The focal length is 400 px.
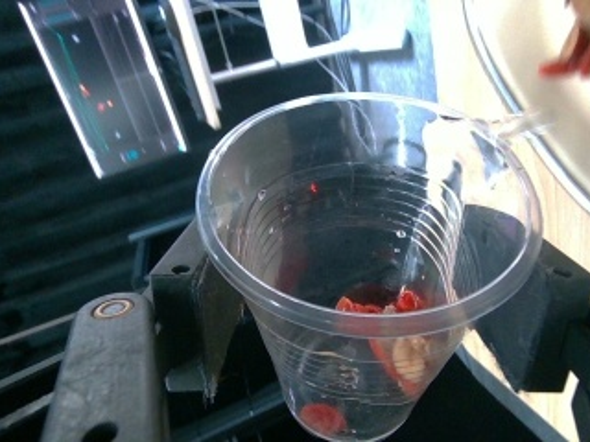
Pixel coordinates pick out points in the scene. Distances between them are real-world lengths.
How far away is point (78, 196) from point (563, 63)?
209.0 centimetres

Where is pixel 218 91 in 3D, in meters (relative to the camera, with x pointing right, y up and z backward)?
(-0.360, 0.616, -1.917)

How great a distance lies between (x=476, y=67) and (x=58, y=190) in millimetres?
1990

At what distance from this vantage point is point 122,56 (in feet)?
4.987

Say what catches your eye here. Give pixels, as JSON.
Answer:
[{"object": "clear plastic cup", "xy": [358, 267]}, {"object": "shallow clear bowl", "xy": [570, 174]}]

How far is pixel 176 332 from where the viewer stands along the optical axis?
3.03 inches

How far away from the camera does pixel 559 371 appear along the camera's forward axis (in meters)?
0.075

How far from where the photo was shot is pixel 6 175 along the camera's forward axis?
1.824 meters

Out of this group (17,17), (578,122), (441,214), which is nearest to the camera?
(441,214)

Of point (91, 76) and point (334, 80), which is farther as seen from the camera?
point (334, 80)

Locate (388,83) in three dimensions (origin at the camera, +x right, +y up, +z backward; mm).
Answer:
(394, 579, -1668)

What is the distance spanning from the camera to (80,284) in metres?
2.037

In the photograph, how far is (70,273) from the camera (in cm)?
201.3

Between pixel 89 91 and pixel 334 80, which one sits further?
pixel 334 80

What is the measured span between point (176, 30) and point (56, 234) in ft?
3.925

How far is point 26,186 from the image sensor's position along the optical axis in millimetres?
1855

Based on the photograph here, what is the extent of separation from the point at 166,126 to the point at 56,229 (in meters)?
0.813

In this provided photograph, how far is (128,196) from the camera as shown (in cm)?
196.8
